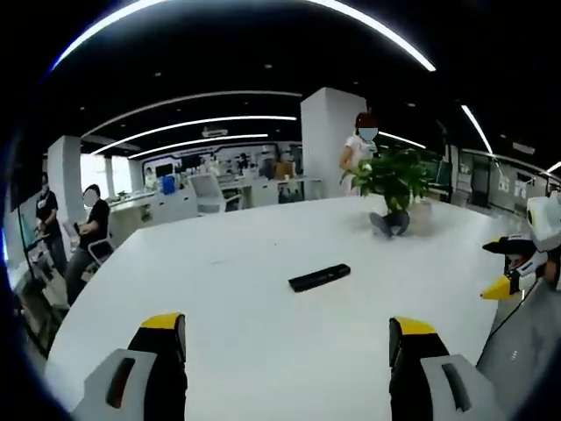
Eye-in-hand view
Need depth of the point at (300, 147) from the camera. I need it in centimeters.
Answer:
476 centimeters.
Work out which of the point at (255, 178) and the point at (168, 298) is closer to the camera.
Answer:
The point at (168, 298).
Guess how far the point at (253, 329) is from the lens. I need it in centimeters.
Answer:
28 centimeters.
How far does the point at (300, 147) sit from the point at (168, 298)? I need it in centimeters.
Answer:
500 centimeters.
Between the point at (158, 168) and the point at (367, 149), which is at greater depth?
Answer:
The point at (158, 168).
